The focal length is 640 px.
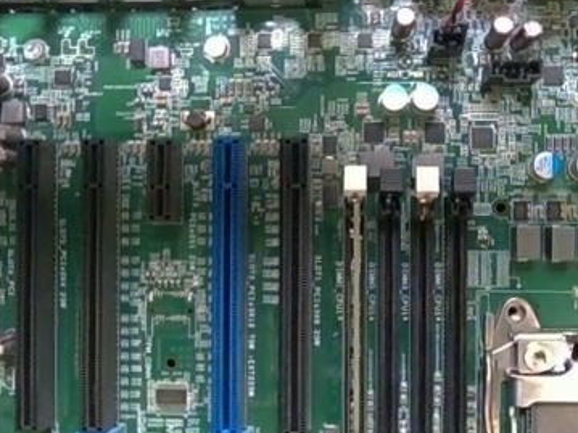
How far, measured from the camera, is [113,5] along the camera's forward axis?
20.5cm

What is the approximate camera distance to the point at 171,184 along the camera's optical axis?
7.84 inches

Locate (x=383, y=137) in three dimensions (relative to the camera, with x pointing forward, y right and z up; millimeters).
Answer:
(197, 30, 25)

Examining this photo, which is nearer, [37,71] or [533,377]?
[533,377]

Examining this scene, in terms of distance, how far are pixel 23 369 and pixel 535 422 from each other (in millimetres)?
157

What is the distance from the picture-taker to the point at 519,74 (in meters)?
0.188

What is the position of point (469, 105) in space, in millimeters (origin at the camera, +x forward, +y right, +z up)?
(195, 56, 35)

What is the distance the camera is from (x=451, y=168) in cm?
19.5

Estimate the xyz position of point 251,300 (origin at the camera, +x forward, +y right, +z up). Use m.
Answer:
(0.199, -0.011, -0.026)

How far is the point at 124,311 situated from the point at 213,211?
4.4 cm

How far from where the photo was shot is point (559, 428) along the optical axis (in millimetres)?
186

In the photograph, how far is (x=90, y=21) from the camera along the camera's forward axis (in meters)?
0.208

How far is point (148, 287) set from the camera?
0.664ft

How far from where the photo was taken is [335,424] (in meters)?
0.194

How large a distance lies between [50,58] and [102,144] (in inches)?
1.42

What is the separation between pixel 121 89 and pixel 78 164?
0.028 metres

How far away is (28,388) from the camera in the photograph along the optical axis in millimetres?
198

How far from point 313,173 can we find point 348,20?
50mm

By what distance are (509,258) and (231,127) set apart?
0.315 ft
